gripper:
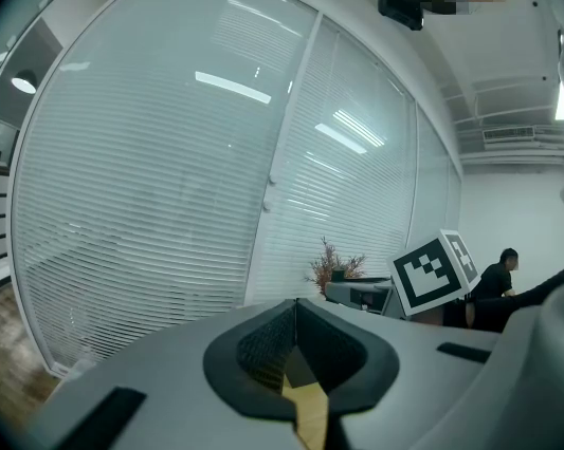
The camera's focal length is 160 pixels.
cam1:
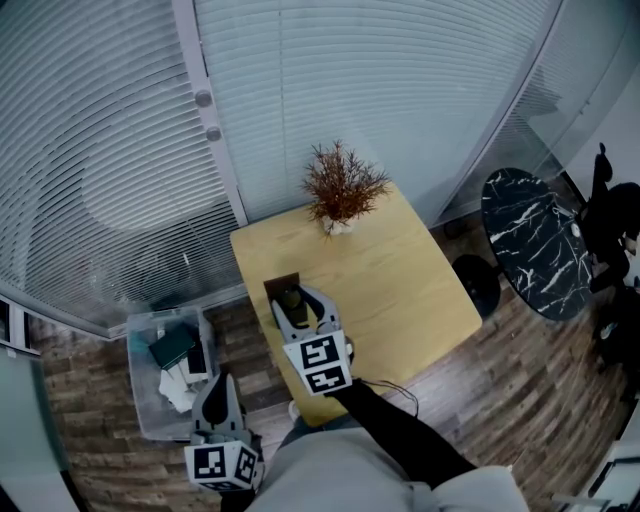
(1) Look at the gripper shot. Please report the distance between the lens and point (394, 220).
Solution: 34.5in
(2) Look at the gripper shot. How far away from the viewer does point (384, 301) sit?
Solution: 6.1in
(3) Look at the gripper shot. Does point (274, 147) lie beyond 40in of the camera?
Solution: Nope
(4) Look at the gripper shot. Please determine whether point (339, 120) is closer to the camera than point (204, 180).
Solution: Nope
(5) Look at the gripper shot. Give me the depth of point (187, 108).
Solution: 16.6in
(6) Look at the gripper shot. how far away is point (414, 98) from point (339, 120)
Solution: 44.9in
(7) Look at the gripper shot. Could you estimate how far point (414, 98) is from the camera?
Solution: 35.7in
